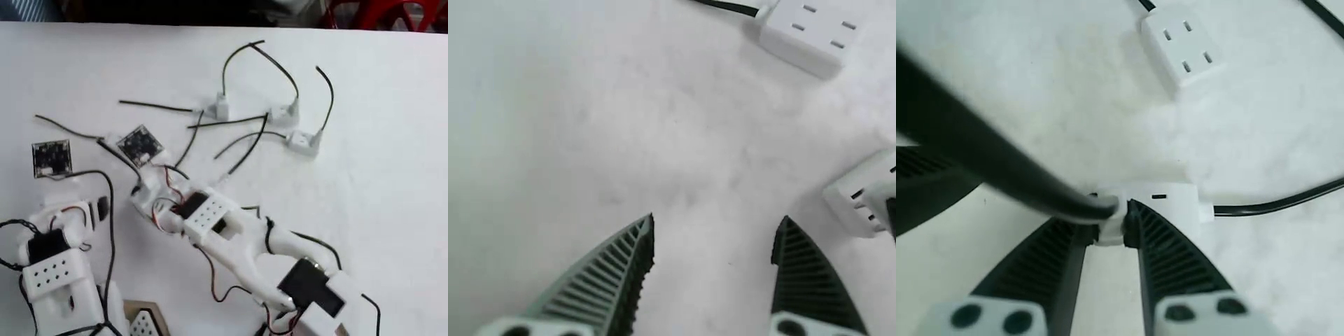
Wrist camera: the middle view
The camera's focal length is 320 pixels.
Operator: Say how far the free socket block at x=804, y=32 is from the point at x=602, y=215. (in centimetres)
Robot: 13.5cm.
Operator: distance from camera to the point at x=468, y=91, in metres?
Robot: 0.181m.
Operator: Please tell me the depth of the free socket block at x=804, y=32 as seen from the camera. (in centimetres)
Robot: 15.4cm.
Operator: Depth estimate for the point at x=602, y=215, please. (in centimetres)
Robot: 16.6cm.
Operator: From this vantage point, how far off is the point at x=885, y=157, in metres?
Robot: 0.150m.
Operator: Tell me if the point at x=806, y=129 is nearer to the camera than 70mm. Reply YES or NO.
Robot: NO.
